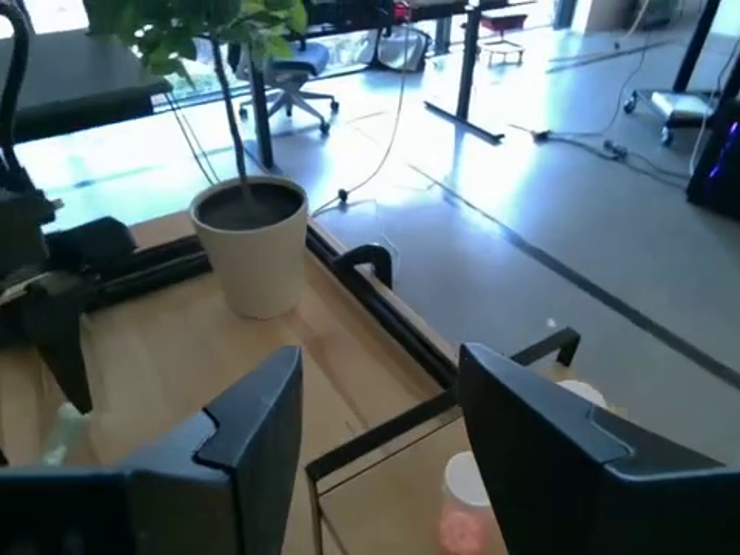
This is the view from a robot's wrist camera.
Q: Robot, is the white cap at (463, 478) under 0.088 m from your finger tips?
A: nope
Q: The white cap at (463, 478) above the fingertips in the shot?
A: nope
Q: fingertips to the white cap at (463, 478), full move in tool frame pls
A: right: 0.044 m, down: 0.107 m and forward: 0.082 m
